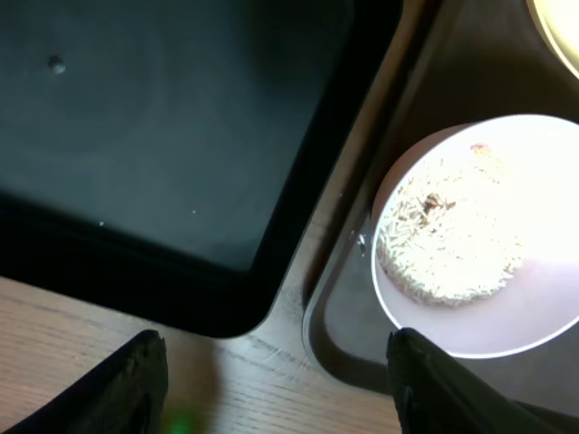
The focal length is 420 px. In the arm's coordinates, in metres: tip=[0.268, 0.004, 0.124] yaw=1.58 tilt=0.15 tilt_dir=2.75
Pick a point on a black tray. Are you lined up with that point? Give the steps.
Black tray: pixel (112, 181)
Spot straight below the gripper: (257, 189)
Error right in the picture ≈ -0.076 m
Error up in the picture ≈ 0.005 m
Picture right, in the arm's axes = (cos(yaw), sin(yaw)) = (cos(1.58), sin(1.58)) = (-0.009, 1.000)
Picture up, in the arm's axes = (-sin(yaw), cos(yaw)) = (-1.000, -0.009)
Move = error right × picture right + error up × picture up = -0.076 × (-0.009, 1.000) + 0.005 × (-1.000, -0.009) = (-0.004, -0.076) m
Target = tip + move = (0.268, 0.004) + (-0.004, -0.076) = (0.264, -0.072) m
Length of the move = √((-0.004)² + (-0.076)²) = 0.076 m
Lined up (within 0.02 m)? 0.076 ≥ 0.02, so no
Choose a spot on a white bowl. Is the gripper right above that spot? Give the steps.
White bowl: pixel (574, 189)
Spot straight below the gripper: (257, 189)
Error right in the picture ≈ 0.157 m
Error up in the picture ≈ 0.007 m
Picture right, in the arm's axes = (cos(yaw), sin(yaw)) = (cos(1.58), sin(1.58)) = (-0.009, 1.000)
Picture up, in the arm's axes = (-sin(yaw), cos(yaw)) = (-1.000, -0.009)
Move = error right × picture right + error up × picture up = 0.157 × (-0.009, 1.000) + 0.007 × (-1.000, -0.009) = (-0.008, 0.157) m
Target = tip + move = (0.268, 0.004) + (-0.008, 0.157) = (0.260, 0.161) m
Length of the move = √((-0.008)² + 0.157²) = 0.157 m
Lined up (within 0.02 m)? 0.157 ≥ 0.02, so no
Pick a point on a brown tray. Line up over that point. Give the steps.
Brown tray: pixel (489, 73)
Spot straight below the gripper: (257, 189)
Error right in the picture ≈ 0.117 m
Error up in the picture ≈ 0.061 m
Picture right, in the arm's axes = (cos(yaw), sin(yaw)) = (cos(1.58), sin(1.58)) = (-0.009, 1.000)
Picture up, in the arm's axes = (-sin(yaw), cos(yaw)) = (-1.000, -0.009)
Move = error right × picture right + error up × picture up = 0.117 × (-0.009, 1.000) + 0.061 × (-1.000, -0.009) = (-0.062, 0.116) m
Target = tip + move = (0.268, 0.004) + (-0.062, 0.116) = (0.206, 0.120) m
Length of the move = √((-0.062)² + 0.116²) = 0.132 m
Lined up already (within 0.02 m)? 0.132 ≥ 0.02, so no
